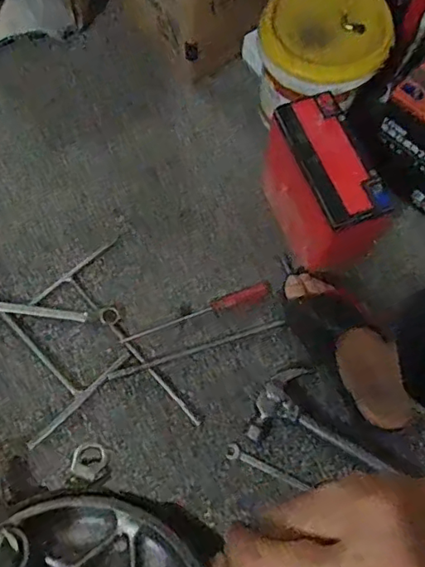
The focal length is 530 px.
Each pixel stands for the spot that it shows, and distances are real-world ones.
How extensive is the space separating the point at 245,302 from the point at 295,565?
1.968ft

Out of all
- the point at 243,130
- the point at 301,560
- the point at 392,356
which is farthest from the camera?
the point at 243,130

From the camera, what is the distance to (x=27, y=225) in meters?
0.807

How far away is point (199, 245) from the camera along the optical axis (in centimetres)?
81.9

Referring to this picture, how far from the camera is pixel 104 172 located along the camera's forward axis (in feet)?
2.819

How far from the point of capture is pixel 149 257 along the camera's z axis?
2.628 feet

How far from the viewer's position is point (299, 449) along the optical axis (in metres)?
0.690

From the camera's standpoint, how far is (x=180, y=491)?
2.226ft

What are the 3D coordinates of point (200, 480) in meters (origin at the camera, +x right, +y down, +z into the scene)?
(-0.018, 0.256, 0.687)

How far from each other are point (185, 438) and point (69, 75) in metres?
0.646

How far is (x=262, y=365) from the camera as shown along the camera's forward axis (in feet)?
2.445

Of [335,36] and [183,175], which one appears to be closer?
[335,36]

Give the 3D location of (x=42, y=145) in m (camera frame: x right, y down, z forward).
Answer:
(-0.287, -0.231, 0.869)

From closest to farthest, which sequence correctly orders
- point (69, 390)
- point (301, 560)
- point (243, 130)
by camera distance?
point (301, 560) < point (69, 390) < point (243, 130)

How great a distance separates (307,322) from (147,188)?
0.331m

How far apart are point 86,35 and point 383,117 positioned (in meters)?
0.555

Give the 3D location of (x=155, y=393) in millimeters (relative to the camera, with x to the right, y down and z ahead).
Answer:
(-80, 150, 715)

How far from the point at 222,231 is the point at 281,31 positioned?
28.8 cm

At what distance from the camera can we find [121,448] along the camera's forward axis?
0.688 metres

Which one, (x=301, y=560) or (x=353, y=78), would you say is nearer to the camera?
(x=301, y=560)

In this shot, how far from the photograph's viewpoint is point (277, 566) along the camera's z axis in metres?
0.176

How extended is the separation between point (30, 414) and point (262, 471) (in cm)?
32.0

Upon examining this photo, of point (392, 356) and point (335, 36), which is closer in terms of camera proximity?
point (392, 356)
